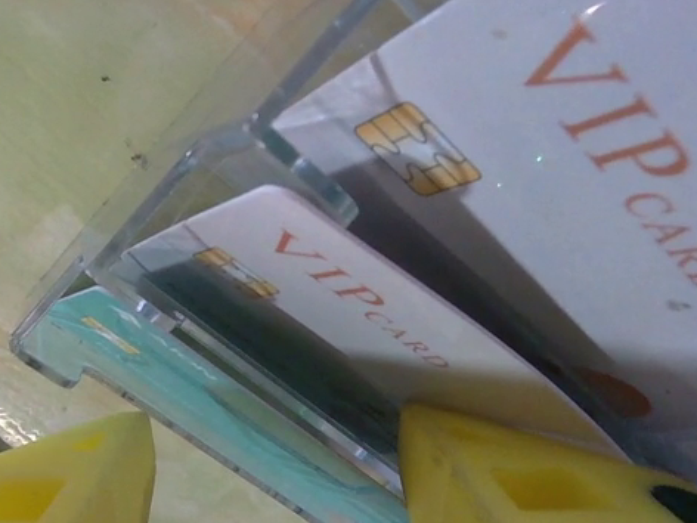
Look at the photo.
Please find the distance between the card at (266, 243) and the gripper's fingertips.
0.043 meters

